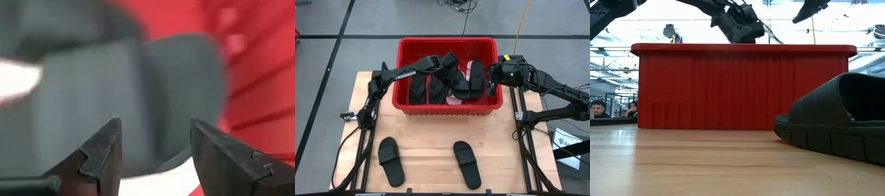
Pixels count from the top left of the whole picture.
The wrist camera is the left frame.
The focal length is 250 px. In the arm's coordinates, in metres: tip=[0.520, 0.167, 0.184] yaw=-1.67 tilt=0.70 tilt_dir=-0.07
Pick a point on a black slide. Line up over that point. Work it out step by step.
Black slide: pixel (111, 99)
Going straight down, the gripper lands at: (152, 142)
Offset right in the picture ≈ -0.028 m
Offset up in the picture ≈ 0.030 m
Picture right, in the arm's axes = (cos(yaw), sin(yaw)) = (cos(-1.67), sin(-1.67)) = (-0.099, -0.995)
Picture up, in the arm's axes = (-sin(yaw), cos(yaw)) = (0.995, -0.099)
Move = offset right × picture right + offset up × picture up = -0.028 × (-0.099, -0.995) + 0.030 × (0.995, -0.099) = (0.033, 0.025) m
Target = tip + move = (0.520, 0.167) + (0.033, 0.025) = (0.553, 0.192) m
Distance to move = √(0.033² + 0.025²) = 0.041 m
Lined up before moving (within 0.02 m)? 0.041 ≥ 0.02, so no
